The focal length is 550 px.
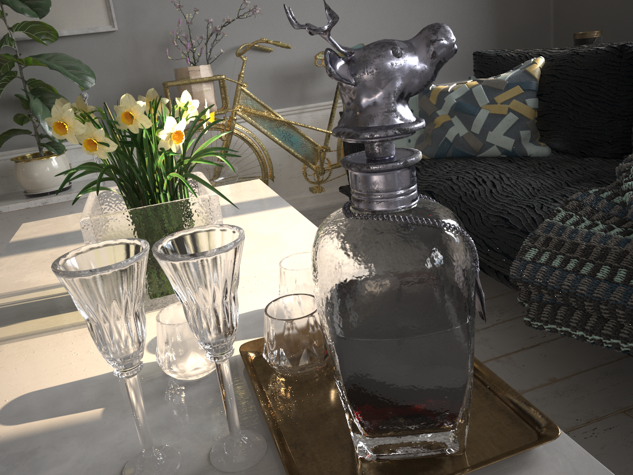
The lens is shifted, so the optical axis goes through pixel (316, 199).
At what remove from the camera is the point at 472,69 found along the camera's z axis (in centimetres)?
336

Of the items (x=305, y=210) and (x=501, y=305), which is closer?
(x=501, y=305)

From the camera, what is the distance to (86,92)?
2.71m

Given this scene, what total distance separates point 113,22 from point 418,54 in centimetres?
257

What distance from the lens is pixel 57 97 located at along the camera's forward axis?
2.43 m

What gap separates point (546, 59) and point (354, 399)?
197 centimetres

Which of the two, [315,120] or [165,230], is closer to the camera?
[165,230]

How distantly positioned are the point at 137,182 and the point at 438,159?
1466mm

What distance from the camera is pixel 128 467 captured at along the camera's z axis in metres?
0.54

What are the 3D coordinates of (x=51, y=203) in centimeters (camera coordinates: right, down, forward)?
(-120, 1, 249)

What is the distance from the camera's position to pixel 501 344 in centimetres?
159

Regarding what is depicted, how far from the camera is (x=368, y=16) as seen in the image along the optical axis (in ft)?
10.1

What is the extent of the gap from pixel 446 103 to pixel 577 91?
1.52 ft

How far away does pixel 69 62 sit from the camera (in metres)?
2.44

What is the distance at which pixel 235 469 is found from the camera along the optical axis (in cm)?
52

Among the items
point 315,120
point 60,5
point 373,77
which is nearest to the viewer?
point 373,77

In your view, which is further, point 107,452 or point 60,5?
point 60,5

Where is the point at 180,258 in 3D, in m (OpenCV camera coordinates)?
(-0.11, 0.05, 0.45)

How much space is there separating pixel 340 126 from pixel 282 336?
28 cm

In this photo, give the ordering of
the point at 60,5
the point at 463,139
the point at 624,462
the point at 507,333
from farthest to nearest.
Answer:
1. the point at 60,5
2. the point at 463,139
3. the point at 507,333
4. the point at 624,462

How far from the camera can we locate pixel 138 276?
472 mm

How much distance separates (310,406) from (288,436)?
0.17ft

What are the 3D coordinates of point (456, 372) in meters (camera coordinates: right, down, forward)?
(0.12, 0.15, 0.47)
